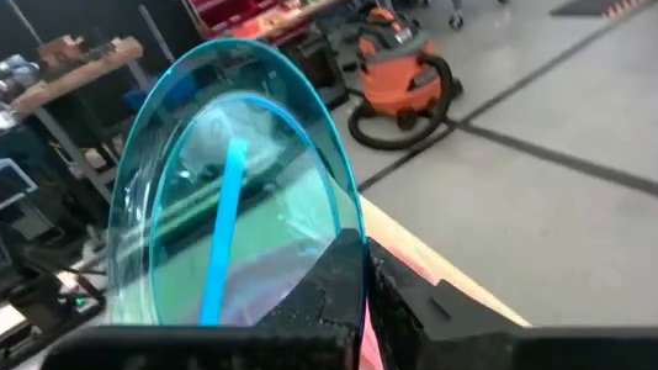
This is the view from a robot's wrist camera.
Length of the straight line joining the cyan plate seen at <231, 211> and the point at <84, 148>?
264 cm

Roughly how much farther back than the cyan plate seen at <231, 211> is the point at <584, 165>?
Roughly 135 cm.

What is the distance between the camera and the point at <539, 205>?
I'd estimate 144 cm.

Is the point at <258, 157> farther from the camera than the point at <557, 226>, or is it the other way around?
I think the point at <557, 226>.

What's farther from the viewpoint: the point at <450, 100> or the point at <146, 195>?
The point at <450, 100>, by depth.

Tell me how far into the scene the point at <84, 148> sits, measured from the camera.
Around 235 cm.

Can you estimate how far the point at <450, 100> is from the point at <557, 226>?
84 cm or so.

